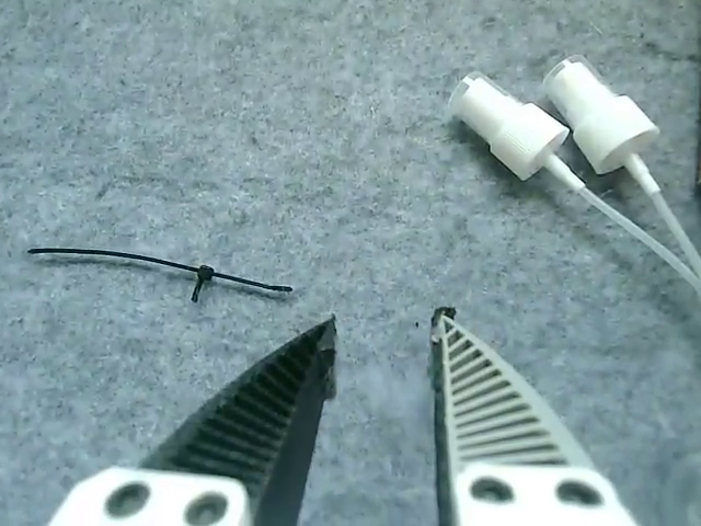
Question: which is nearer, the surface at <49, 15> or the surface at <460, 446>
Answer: surface at <460, 446>

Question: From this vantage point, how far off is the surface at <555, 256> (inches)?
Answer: 7.0

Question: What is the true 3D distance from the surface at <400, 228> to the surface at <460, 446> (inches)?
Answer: 4.3

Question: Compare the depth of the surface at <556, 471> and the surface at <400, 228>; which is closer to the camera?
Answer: surface at <556, 471>

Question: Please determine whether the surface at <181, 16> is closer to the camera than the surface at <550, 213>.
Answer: No.

